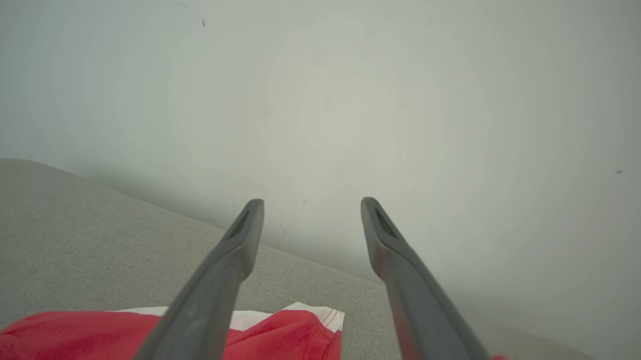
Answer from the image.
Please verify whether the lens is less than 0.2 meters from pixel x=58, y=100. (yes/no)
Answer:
No.
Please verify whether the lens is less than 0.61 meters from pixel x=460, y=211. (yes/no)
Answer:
Yes.
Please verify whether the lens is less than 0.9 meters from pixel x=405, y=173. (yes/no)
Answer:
Yes.
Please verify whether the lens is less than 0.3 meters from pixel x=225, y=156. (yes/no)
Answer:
No.
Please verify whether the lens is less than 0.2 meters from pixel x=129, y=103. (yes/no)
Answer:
No.
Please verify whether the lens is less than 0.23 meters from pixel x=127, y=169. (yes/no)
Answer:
No.
